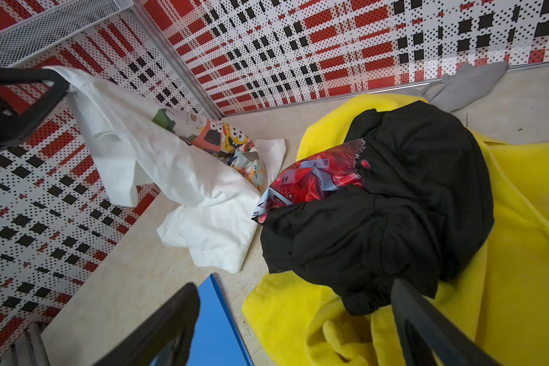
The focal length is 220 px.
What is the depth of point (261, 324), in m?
0.264
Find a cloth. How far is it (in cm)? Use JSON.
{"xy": [139, 154], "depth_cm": 28.4}
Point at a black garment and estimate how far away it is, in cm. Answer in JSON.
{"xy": [408, 228], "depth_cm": 17.7}
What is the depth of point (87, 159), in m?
0.571
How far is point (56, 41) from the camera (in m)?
0.487
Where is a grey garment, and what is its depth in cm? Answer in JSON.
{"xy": [463, 87], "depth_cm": 37.2}
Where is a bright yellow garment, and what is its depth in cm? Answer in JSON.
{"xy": [523, 300], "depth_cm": 15.6}
